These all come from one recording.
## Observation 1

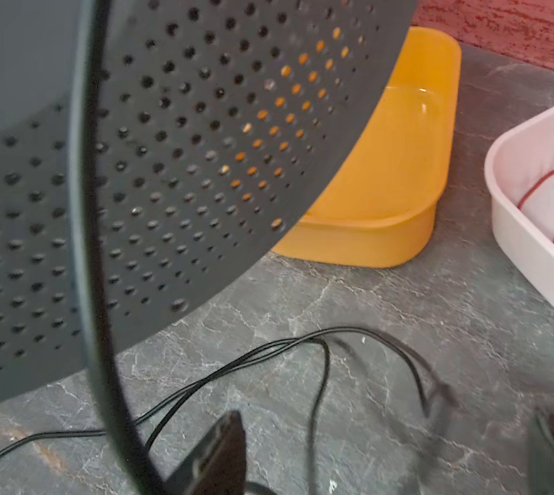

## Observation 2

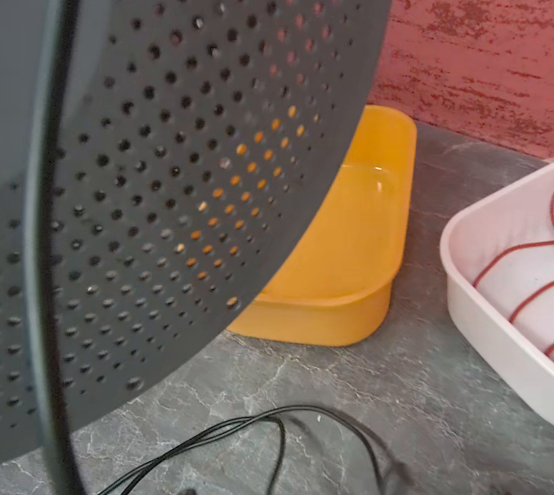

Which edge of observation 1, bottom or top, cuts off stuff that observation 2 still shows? top
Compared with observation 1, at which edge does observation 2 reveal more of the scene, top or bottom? top
